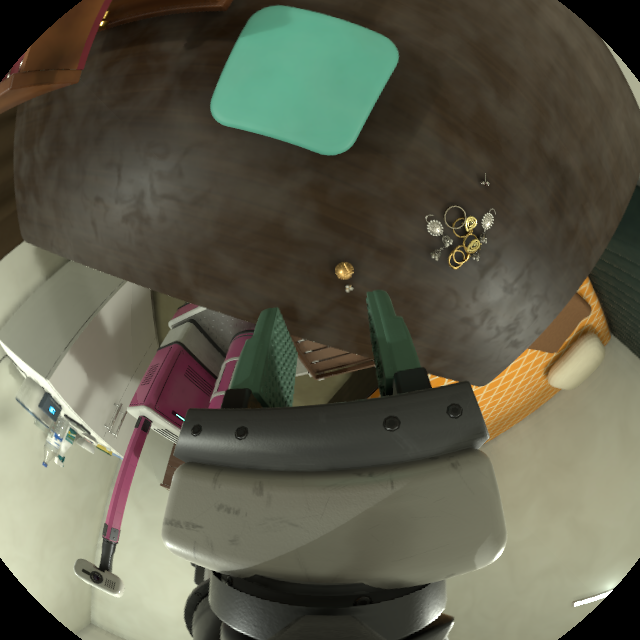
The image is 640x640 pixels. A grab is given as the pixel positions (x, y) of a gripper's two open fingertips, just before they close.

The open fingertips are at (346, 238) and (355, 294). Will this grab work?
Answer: Yes

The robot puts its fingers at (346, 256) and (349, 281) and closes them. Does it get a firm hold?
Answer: Yes

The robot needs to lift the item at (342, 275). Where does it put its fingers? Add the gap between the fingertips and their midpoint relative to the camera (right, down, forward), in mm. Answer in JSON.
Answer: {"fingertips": [[336, 293], [353, 244]], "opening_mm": 55, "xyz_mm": [23, -47, 221]}

